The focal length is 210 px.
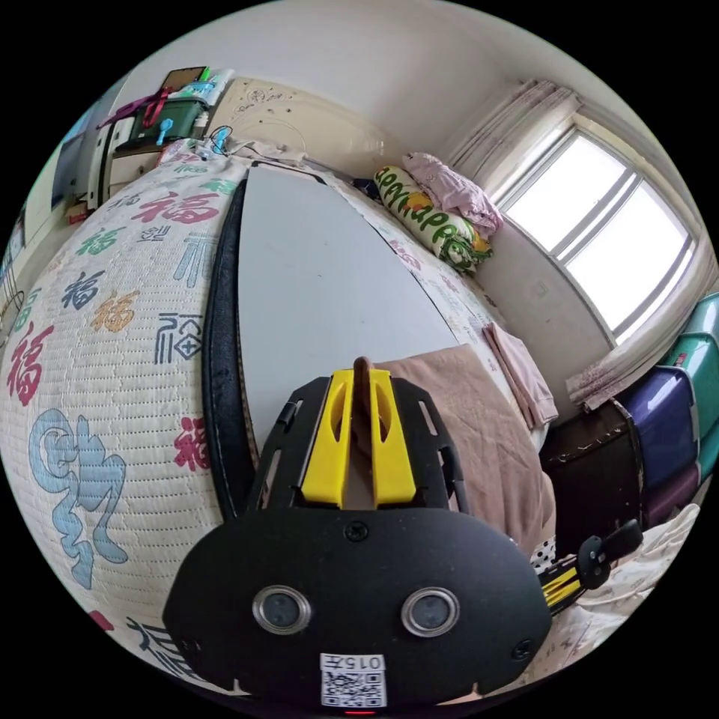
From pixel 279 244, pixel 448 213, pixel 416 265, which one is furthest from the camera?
pixel 448 213

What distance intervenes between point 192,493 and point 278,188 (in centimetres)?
73.2

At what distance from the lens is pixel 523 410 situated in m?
0.47

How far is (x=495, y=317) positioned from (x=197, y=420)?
4.177ft

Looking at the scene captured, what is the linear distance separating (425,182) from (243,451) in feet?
4.86

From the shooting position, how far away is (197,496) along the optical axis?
105 mm

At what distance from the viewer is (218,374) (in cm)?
15.5

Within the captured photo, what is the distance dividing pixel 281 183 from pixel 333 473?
2.675 feet

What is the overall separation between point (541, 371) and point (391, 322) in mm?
1202

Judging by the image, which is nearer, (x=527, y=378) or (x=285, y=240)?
(x=285, y=240)

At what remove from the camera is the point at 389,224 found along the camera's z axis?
0.87 meters

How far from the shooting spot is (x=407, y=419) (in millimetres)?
86

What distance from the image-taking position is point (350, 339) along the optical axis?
25.2cm

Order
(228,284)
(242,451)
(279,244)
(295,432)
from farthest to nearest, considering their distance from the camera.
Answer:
(279,244), (228,284), (242,451), (295,432)

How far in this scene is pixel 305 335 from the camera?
220 millimetres

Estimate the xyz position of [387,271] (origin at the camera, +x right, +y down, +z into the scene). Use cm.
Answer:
(5.8, -20.8, 43.2)

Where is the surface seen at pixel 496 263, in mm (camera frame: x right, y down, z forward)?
(891, -677, 1112)

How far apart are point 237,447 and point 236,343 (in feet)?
0.31

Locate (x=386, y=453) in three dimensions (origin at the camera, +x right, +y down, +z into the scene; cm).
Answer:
(1.0, 3.2, 7.3)

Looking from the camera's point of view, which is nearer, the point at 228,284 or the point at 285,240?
the point at 228,284

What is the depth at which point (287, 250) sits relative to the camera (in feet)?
0.96

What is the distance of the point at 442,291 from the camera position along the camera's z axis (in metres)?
0.62
